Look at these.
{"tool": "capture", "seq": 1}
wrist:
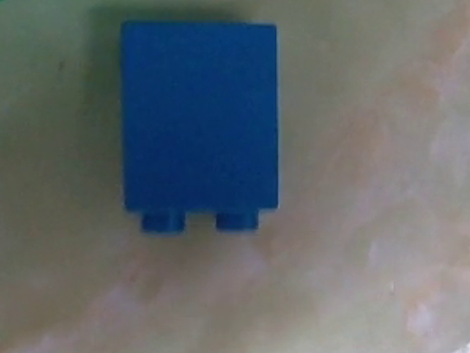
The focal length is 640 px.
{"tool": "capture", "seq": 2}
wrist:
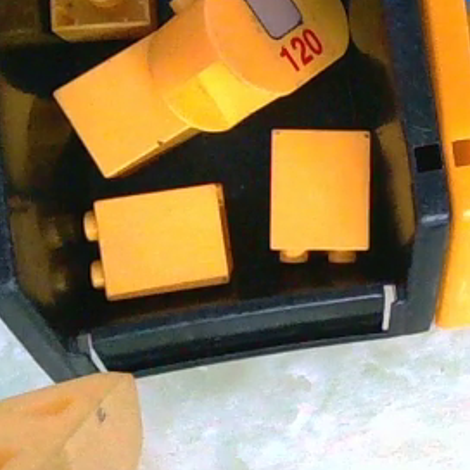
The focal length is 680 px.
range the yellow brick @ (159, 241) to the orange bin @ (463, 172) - 0.098 m
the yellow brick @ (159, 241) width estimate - 0.040 m
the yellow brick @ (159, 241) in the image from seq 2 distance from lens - 0.212 m
